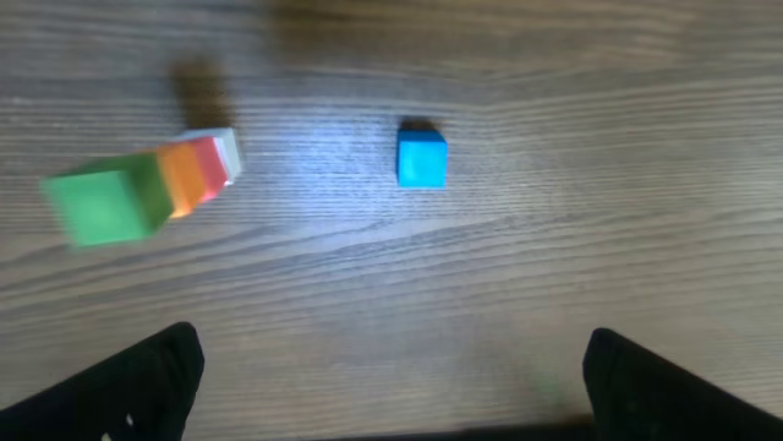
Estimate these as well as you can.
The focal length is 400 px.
Operator: If the green cube @ (110, 200) gets picked up only if it is not closer to the camera than the blue cube @ (422, 146), does the green cube @ (110, 200) get picked up?
Robot: no
Operator: In this photo, which edge of the blue cube @ (422, 146) faces toward the orange block @ (178, 159): right or left?
Robot: left
Operator: Suppose the orange block @ (178, 159) gets nudged to the right in the picture; would it end up more centred?
Robot: yes
